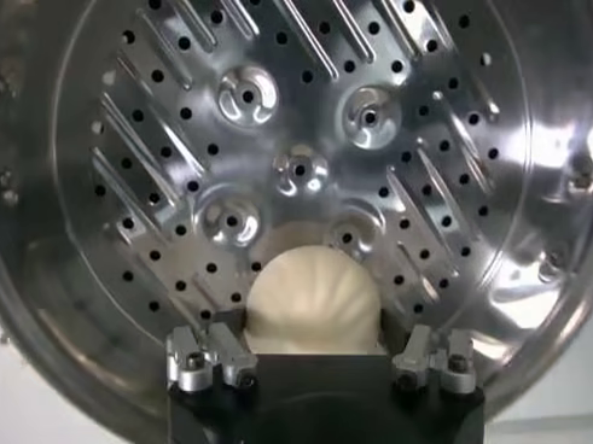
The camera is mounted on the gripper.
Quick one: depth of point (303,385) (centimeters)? I'd say 14.8 cm.
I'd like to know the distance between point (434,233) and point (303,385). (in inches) The distance is about 5.6 in.
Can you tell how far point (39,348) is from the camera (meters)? Roughly 0.177 m.
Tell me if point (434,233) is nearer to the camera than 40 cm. Yes
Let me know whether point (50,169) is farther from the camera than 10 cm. Yes
